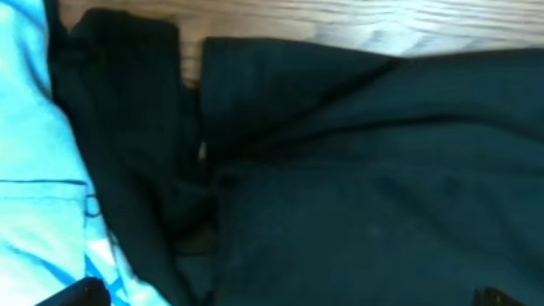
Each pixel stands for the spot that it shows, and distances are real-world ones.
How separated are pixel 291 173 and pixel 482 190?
0.424 ft

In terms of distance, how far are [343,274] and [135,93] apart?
0.18 metres

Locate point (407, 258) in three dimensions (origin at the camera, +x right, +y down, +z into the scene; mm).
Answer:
(96, 75, 301)

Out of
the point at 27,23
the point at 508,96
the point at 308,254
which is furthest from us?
the point at 308,254

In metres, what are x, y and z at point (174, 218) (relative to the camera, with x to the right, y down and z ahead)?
(-0.063, 0.043, 0.287)

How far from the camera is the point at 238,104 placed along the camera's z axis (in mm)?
275

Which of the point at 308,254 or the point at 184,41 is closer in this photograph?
the point at 184,41

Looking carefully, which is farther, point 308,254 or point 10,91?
point 308,254

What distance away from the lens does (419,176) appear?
0.932 feet

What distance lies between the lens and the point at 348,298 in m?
0.31

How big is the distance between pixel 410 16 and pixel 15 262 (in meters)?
0.29

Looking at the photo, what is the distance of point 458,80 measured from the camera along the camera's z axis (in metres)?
0.27

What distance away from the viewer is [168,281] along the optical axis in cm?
29.0

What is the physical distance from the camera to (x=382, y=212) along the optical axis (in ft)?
0.96

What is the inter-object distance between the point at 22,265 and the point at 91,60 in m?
0.14

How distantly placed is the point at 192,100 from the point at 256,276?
0.426 ft

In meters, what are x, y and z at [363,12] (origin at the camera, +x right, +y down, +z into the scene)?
(0.055, -0.085, 0.258)

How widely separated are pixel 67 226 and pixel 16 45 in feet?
0.35

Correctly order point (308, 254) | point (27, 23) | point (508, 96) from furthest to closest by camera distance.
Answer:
point (308, 254), point (508, 96), point (27, 23)

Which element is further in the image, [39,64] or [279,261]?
[279,261]

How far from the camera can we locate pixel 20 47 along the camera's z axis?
0.24 metres

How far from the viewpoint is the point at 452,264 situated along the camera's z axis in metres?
0.30

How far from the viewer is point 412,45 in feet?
0.86
